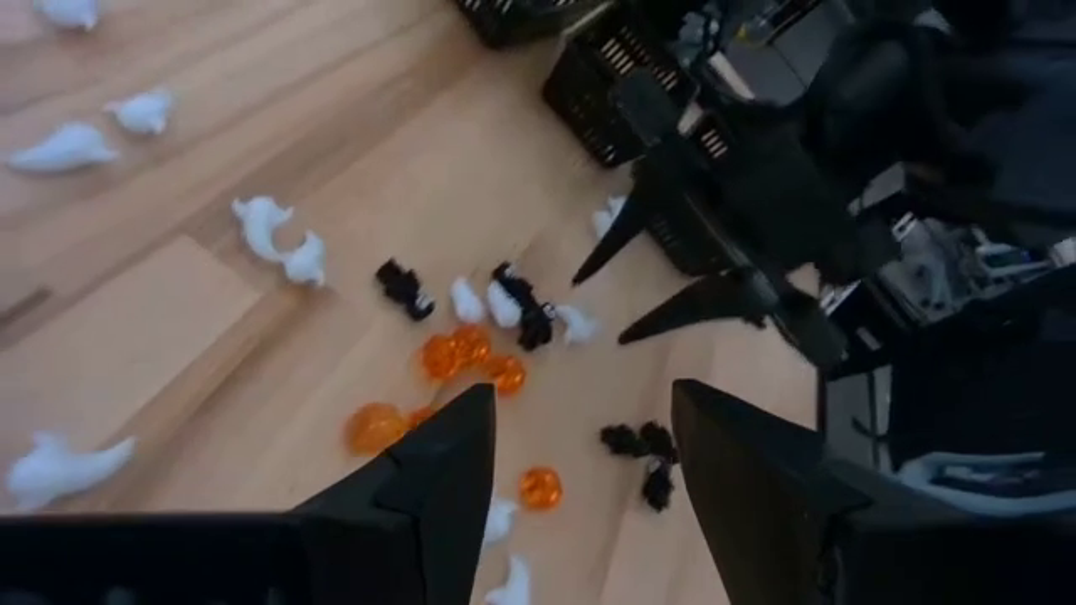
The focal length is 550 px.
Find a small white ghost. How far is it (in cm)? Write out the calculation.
Pixel: (54, 473)
Edges: (60, 436), (82, 491)
Apparent size = √((82 − 60)² + (491 − 436)²) = 59 px
True size ≈ 2.0 cm
Depth = focal length × true size / apparent size = 550 × 2.0 / 59 = 18.6 cm
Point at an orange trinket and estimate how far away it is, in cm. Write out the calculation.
Pixel: (540, 484)
Edges: (541, 468), (541, 510)
Apparent size = 510 − 468 = 42 px
True size ≈ 2.2 cm
Depth = focal length × true size / apparent size = 550 × 2.2 / 42 = 28.8 cm
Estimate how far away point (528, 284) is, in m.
0.339
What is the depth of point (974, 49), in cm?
22.3
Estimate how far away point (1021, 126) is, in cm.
19.2
